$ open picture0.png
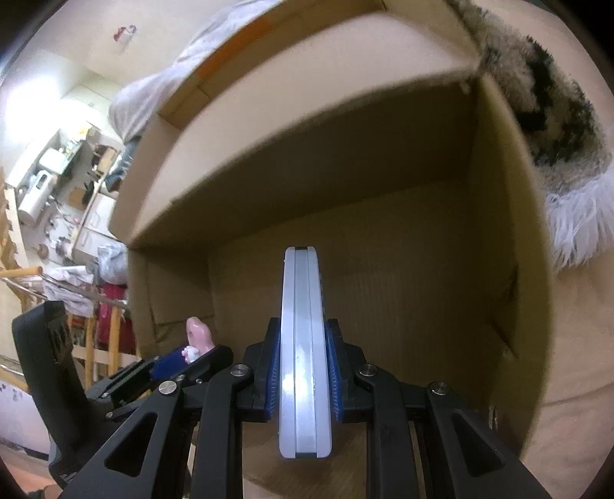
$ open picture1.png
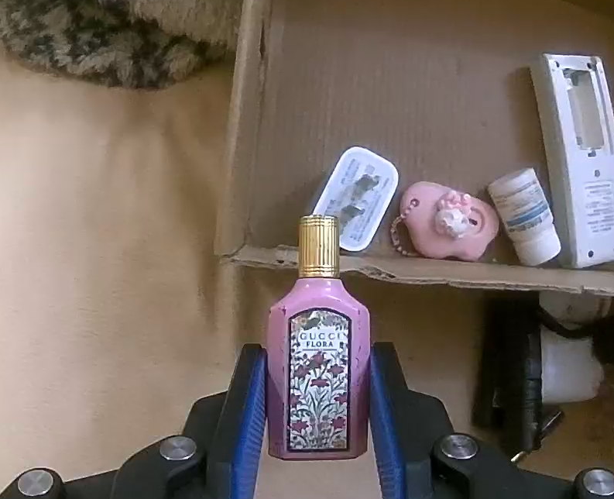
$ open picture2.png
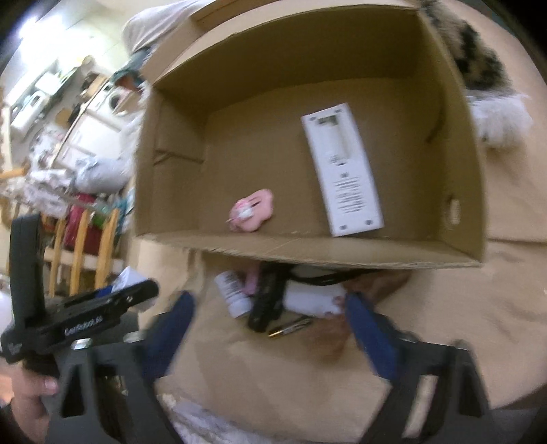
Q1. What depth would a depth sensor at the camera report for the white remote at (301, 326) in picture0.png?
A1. 0.100m.

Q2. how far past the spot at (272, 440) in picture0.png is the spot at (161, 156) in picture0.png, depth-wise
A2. Around 0.031m, I think.

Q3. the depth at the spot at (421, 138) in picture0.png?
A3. I'd estimate 0.081m.

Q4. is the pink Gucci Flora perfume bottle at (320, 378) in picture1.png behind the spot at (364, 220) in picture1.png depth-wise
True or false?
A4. false

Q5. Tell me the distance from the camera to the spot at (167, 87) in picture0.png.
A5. Roughly 0.317m from the viewpoint.

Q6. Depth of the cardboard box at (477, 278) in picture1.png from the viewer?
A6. It's roughly 0.148m from the lens.

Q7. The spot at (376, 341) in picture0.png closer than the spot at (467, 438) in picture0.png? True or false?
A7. false

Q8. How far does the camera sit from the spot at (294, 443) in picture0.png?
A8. I'd estimate 0.065m.

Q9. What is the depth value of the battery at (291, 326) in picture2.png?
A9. The depth is 0.180m.

